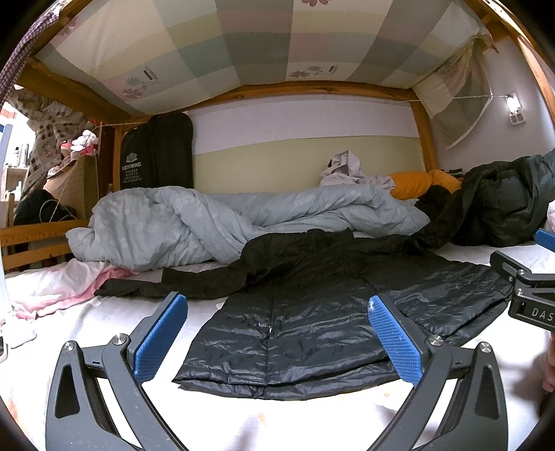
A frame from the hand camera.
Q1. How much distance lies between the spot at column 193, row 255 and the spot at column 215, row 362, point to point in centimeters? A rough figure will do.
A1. 59 cm.

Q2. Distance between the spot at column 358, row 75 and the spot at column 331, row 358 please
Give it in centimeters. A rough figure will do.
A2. 124 cm.

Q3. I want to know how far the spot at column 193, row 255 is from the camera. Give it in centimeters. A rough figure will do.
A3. 72 cm.

